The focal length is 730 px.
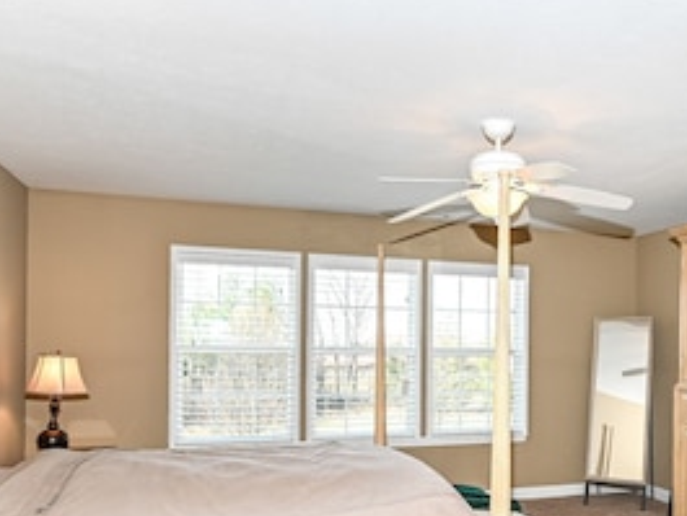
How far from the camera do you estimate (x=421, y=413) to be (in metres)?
5.94

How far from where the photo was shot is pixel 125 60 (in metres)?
3.13

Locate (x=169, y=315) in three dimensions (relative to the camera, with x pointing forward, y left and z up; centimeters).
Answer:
(571, 124, -46)

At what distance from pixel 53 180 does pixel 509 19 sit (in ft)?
12.3

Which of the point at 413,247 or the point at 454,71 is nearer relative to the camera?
the point at 454,71

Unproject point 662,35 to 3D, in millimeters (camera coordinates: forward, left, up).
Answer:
(2491, -1123, 777)

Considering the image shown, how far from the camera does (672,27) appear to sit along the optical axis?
7.97 feet

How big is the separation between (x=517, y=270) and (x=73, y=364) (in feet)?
11.4

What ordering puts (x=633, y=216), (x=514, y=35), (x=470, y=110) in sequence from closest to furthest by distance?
(x=514, y=35) → (x=470, y=110) → (x=633, y=216)

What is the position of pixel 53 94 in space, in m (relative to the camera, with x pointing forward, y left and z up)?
(3.59, 1.22, 0.68)

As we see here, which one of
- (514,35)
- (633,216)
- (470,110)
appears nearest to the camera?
(514,35)

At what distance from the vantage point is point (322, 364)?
5.87 metres

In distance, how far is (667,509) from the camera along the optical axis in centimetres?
549

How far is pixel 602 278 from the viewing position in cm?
642

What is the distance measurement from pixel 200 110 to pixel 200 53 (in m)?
0.69

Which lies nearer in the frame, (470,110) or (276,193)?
(470,110)

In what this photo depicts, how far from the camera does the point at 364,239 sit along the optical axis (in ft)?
19.7

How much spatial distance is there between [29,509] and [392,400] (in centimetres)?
335

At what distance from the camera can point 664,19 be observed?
238cm

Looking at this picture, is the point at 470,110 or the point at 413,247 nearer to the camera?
the point at 470,110

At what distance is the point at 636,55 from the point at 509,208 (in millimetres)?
734

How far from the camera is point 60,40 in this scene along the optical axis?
297cm

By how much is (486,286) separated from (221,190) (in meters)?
2.31
